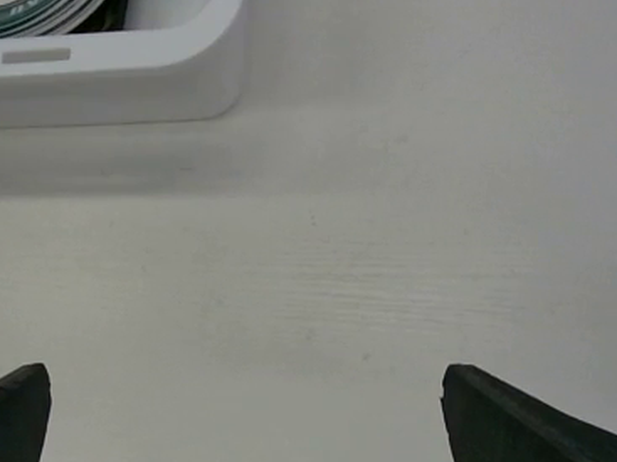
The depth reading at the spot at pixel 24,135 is 0.48 m.
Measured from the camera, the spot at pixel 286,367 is 0.43 m away.
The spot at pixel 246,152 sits 0.46 m from the camera.
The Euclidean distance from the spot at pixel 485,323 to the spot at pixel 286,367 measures 0.13 m.
